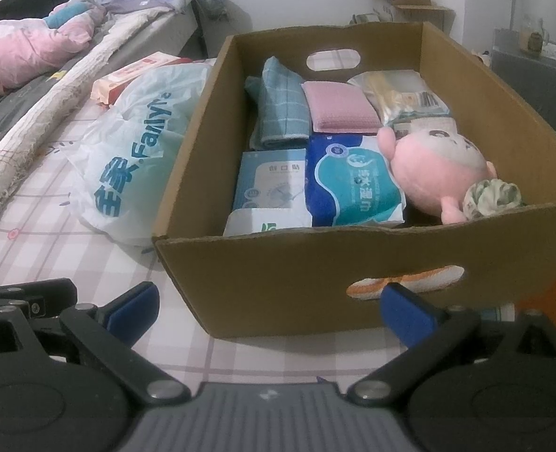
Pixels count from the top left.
Estimate the distance between the camera and the spot at (350, 95).
Answer: 442 mm
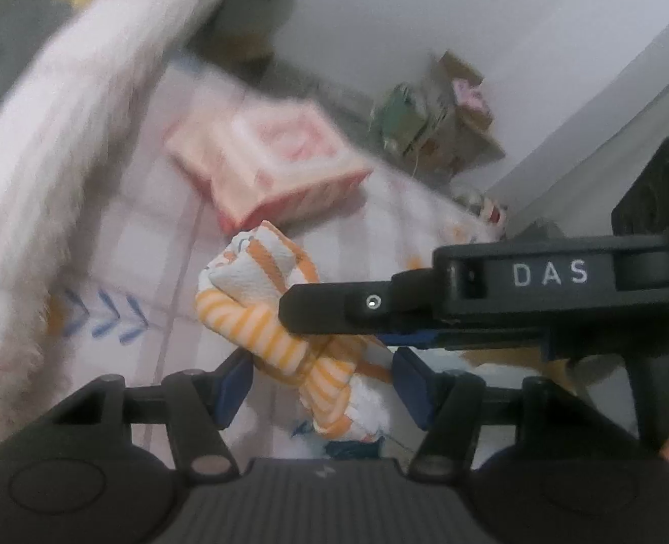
Estimate the distance between the camera and the spot at (488, 70).
Answer: 1675 mm
